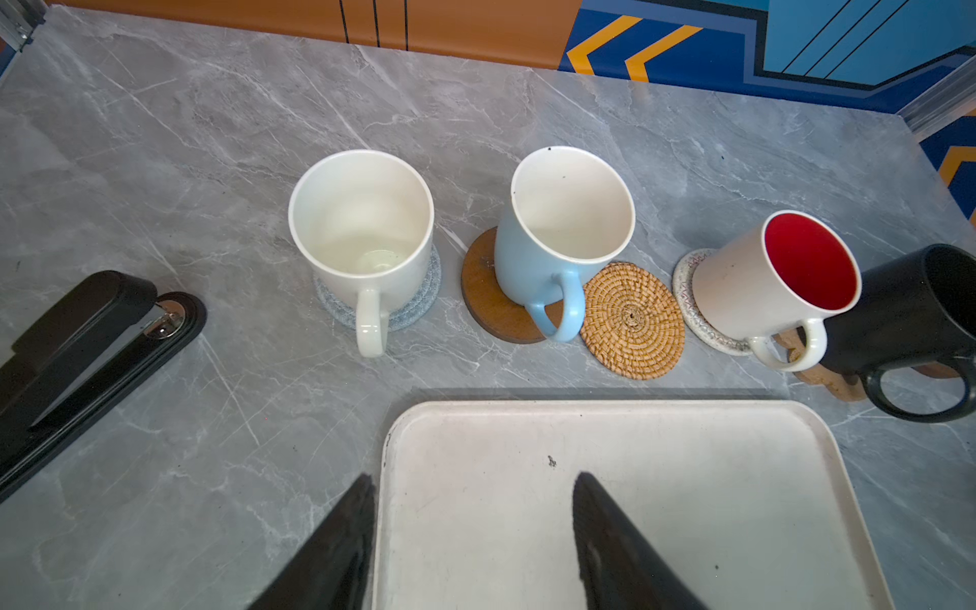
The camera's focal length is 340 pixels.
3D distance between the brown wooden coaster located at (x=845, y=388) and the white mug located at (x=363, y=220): 46 cm
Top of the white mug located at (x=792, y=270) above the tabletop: 9 cm
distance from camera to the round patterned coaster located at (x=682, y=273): 35 cm
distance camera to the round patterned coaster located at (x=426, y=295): 30 cm
